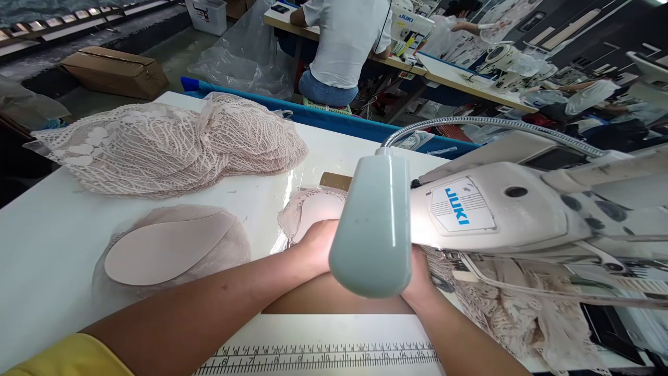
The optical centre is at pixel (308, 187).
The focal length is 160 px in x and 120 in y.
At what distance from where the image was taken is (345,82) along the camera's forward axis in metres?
0.856

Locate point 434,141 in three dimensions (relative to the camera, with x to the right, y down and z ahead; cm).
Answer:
(44.8, -22.0, 57.9)

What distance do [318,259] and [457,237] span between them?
137 mm

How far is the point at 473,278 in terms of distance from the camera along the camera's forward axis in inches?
9.99

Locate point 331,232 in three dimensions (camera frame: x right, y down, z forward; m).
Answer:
(0.029, 0.076, 0.211)

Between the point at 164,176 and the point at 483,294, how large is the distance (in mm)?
510

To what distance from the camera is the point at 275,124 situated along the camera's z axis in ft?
0.944

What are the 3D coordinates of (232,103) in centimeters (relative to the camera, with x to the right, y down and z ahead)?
(-12.3, -17.9, 25.9)

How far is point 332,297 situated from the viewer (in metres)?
0.205

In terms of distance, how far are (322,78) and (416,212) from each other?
104.8 cm

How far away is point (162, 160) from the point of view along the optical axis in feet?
0.656

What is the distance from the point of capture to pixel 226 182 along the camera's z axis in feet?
0.886

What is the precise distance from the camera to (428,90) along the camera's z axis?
4.185 ft

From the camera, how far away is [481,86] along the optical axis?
1211 mm

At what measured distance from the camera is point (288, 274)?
0.175 m
